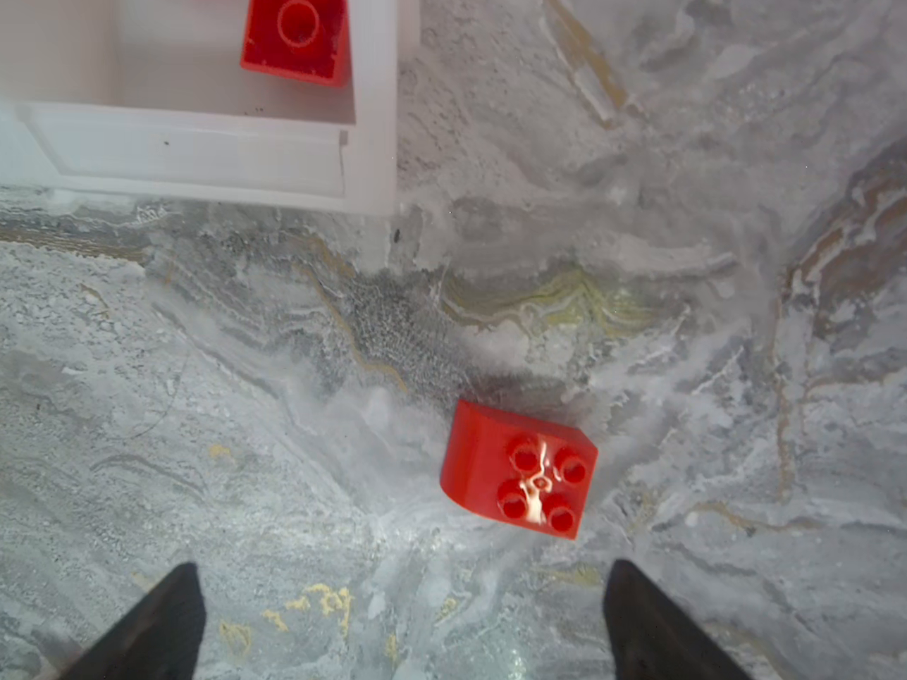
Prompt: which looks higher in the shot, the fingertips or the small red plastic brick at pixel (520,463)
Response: In the shot, the small red plastic brick at pixel (520,463) appears higher than the fingertips.

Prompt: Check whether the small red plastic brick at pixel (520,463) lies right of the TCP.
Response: yes

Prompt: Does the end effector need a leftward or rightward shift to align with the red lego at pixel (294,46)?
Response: Hmm, left.

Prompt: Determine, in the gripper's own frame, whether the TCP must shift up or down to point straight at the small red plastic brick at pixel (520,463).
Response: The gripper should go down.

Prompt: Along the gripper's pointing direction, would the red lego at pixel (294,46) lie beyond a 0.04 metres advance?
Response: yes

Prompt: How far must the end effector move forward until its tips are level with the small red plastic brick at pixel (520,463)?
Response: 6.1 centimetres ahead.

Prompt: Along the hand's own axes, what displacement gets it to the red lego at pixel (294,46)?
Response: It's 3.3 centimetres to the left, 9.3 centimetres up and 10.5 centimetres forward.

